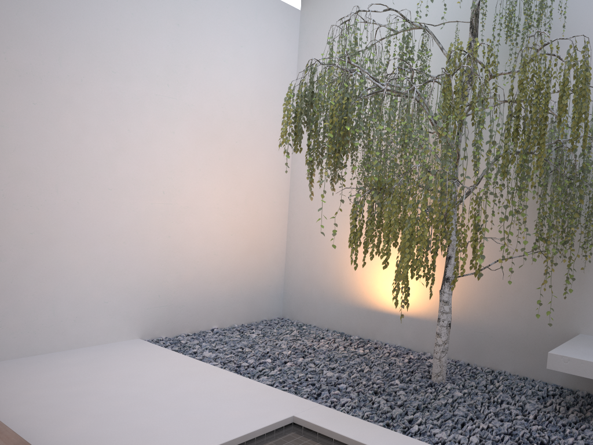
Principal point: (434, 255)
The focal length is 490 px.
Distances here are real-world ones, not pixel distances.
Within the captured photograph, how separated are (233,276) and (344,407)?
7.88ft

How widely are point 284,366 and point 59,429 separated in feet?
4.85

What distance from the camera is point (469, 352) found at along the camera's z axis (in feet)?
13.3

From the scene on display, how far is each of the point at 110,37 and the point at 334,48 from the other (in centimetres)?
189

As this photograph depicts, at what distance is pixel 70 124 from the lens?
11.4ft

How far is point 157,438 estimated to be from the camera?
2370 mm

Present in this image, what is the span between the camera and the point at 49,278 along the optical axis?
11.4 ft

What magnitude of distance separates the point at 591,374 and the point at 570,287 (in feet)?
2.87

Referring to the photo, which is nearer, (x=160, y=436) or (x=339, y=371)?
(x=160, y=436)

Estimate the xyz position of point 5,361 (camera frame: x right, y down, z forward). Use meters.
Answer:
(-2.88, 0.72, 3.29)

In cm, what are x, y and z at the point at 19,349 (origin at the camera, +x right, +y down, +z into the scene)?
(-285, 65, 337)

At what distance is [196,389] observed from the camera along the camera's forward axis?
9.94ft

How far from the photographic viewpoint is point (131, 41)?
3748 millimetres

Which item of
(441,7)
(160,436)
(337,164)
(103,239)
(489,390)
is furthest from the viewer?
(441,7)

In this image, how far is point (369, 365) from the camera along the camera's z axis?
3.83m

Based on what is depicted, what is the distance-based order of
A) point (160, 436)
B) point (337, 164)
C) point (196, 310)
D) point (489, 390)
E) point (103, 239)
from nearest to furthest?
point (160, 436), point (337, 164), point (489, 390), point (103, 239), point (196, 310)

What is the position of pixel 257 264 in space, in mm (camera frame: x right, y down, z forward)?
(-1785, 92, 4953)

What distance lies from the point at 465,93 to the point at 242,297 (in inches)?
131

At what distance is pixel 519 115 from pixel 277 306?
358cm

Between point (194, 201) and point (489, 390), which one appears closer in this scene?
point (489, 390)

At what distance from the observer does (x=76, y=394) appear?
2832 mm

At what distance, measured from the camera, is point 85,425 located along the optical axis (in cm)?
245

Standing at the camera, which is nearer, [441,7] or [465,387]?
[465,387]
